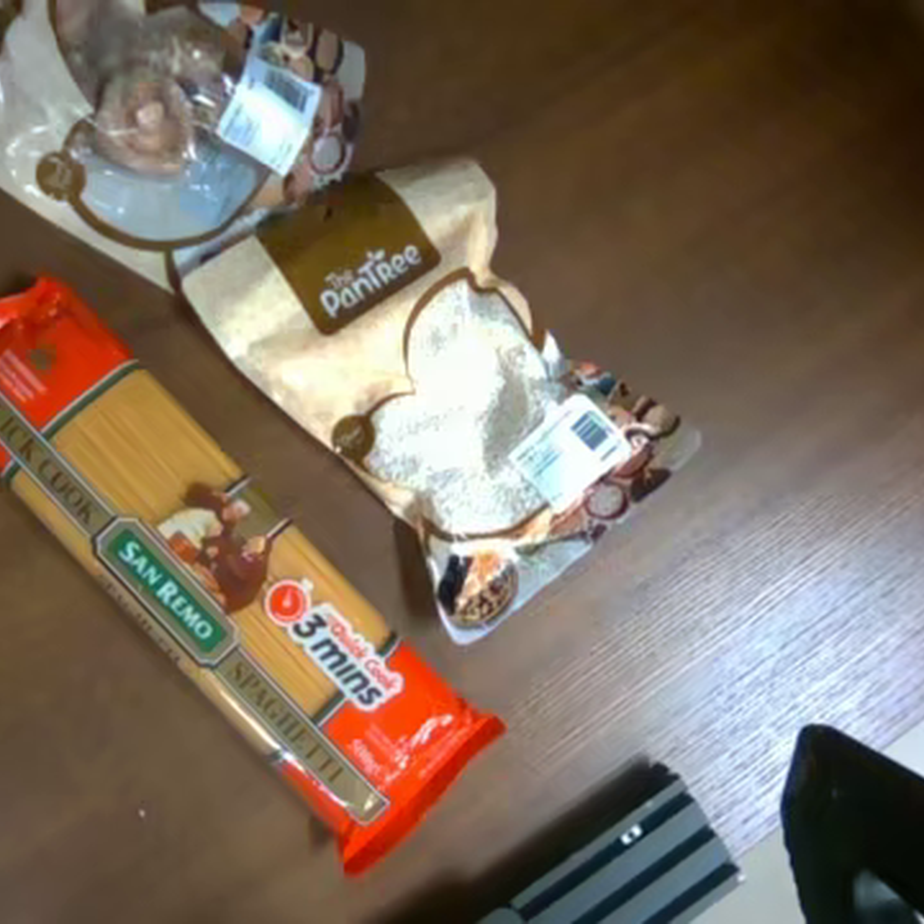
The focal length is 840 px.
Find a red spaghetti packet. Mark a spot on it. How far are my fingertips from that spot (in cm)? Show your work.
Where the fingertips would meet: pixel (376, 767), depth ~ 9.5 cm
Red spaghetti packet: pixel (250, 612), depth ~ 38.2 cm
Ahead = object depth - fingertip depth = 38.2 - 9.5 = 28.7 cm
Right of the fingertips ~ -5.8 cm
Down from the fingertips ~ 3.4 cm
Straight-line distance = sqrt(ahead**2 + right**2 + down**2) = sqrt(28.7**2 + (-5.8)**2 + 3.4**2) = 29.5 cm
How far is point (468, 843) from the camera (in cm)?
41.2
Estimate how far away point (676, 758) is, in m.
0.424
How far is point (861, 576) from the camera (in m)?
0.440
